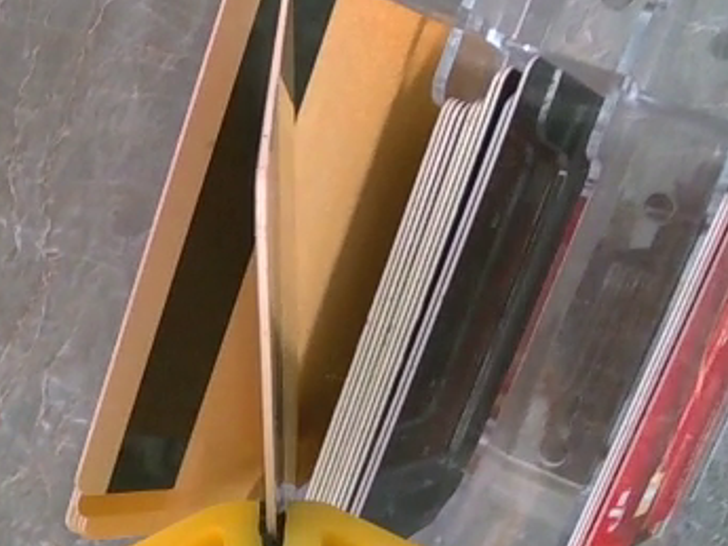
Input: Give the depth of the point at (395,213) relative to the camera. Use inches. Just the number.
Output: 5.4
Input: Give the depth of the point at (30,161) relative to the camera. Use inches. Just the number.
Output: 9.9
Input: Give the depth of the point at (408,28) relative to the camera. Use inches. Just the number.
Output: 5.0
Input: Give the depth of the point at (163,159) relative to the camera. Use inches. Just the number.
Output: 9.5
